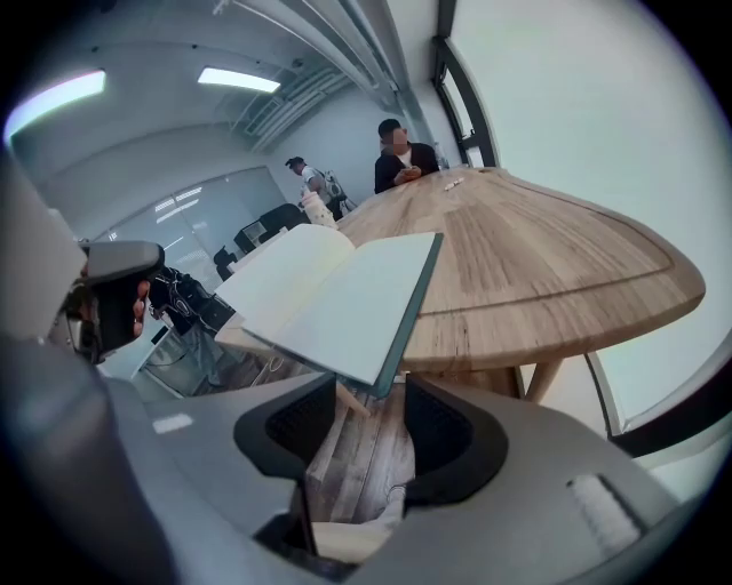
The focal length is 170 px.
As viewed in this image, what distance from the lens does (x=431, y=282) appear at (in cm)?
15.1

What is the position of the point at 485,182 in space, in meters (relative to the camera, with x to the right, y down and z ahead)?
(0.303, -0.281, 0.354)

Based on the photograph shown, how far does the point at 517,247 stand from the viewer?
132 millimetres

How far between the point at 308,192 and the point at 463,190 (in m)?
0.488

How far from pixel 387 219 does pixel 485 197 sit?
228 mm

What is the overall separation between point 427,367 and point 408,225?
26.3cm

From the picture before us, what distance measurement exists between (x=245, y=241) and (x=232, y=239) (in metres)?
0.411

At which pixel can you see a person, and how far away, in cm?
(400,154), 112.7 cm

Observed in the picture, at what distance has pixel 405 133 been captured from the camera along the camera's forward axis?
0.970m

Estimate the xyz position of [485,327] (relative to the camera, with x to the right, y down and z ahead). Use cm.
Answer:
(7.4, 2.4, 9.6)

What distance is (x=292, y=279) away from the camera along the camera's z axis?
23.8 centimetres

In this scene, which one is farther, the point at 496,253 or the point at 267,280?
the point at 267,280

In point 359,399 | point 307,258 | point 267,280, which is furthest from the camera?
point 359,399

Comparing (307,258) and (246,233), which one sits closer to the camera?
(307,258)

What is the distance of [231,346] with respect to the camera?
260mm

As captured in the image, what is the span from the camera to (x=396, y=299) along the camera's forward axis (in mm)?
150

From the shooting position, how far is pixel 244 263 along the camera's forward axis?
0.552m

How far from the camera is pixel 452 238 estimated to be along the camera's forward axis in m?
0.198
